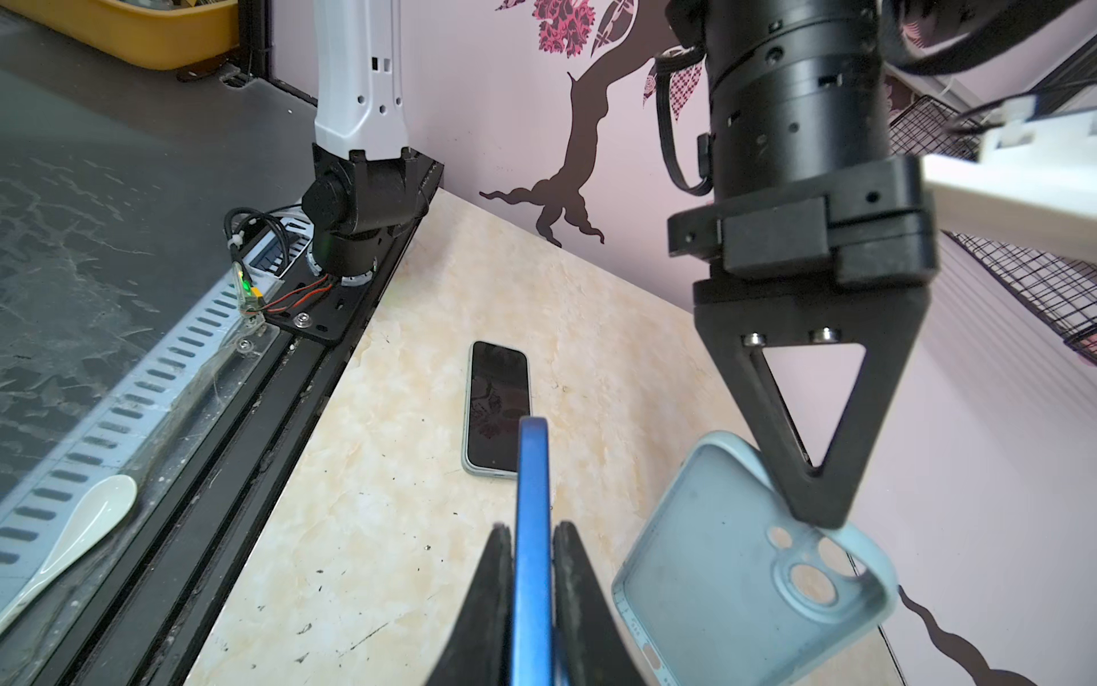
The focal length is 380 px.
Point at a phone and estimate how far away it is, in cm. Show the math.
Position in the image: (497, 396)
Edges: (493, 476), (502, 345)
Apparent size = √((502 - 493)² + (476 - 345)²) = 131 px
Physical size ≈ 14.9 cm
Distance = focal length · physical size / apparent size = 380 · 14.9 / 131 = 43.2 cm
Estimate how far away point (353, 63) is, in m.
0.29
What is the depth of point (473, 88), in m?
0.61
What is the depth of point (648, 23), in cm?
53.3
